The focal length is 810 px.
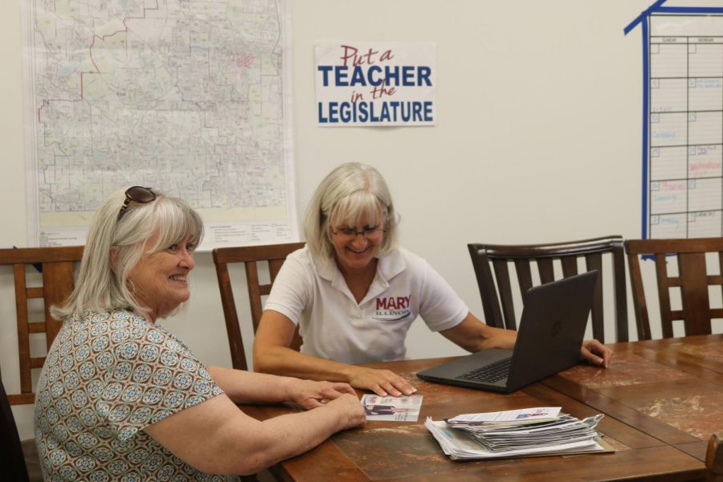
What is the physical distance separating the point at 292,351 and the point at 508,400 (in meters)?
0.59

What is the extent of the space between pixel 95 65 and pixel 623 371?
192 centimetres

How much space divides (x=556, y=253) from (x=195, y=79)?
136cm

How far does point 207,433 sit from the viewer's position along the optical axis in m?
1.38

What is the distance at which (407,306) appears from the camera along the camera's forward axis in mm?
2369

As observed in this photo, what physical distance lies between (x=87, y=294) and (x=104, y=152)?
1367mm

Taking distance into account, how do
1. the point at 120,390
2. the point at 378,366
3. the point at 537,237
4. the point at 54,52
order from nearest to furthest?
the point at 120,390
the point at 378,366
the point at 54,52
the point at 537,237

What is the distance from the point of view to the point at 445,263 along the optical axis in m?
3.19

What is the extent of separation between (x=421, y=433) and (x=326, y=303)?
78cm

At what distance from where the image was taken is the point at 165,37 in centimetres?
278

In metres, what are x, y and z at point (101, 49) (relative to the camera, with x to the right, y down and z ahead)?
(-0.87, -0.64, 2.72)

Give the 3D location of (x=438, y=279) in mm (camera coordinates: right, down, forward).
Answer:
(228, 116, 2414)

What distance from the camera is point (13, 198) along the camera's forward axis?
2.69m

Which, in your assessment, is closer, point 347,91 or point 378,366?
point 378,366

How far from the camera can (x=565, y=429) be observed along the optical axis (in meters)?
1.50

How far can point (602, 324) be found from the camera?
8.32 feet

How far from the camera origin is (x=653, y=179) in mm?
3424

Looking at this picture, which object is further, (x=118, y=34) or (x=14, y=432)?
(x=118, y=34)

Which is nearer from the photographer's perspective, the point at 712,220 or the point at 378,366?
the point at 378,366

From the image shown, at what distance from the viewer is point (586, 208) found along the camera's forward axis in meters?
3.36

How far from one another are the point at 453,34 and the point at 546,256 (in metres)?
1.06

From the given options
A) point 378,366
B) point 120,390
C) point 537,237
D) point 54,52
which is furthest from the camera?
point 537,237

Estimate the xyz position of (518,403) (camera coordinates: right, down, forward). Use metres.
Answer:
(0.34, 0.35, 1.74)
